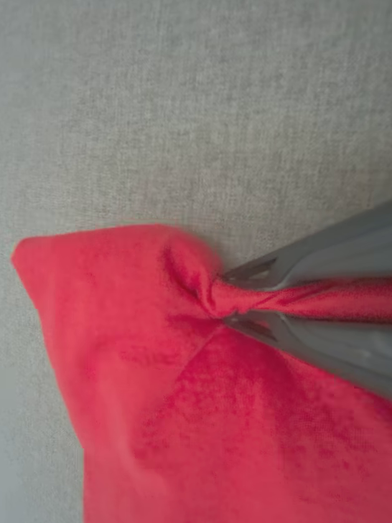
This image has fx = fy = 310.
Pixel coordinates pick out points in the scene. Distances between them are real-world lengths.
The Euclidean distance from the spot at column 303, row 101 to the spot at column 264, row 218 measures 1.4 inches.
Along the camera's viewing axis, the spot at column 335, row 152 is 3.4 inches out.
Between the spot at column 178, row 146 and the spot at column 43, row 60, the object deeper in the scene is the spot at column 43, row 60.
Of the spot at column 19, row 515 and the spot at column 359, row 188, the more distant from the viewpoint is the spot at column 19, row 515.
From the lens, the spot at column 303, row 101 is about 3.6 inches away.
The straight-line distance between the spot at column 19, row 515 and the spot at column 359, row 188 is 14.3 inches.
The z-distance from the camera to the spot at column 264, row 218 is 3.9 inches.
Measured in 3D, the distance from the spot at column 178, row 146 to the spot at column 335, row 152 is 2.2 inches.
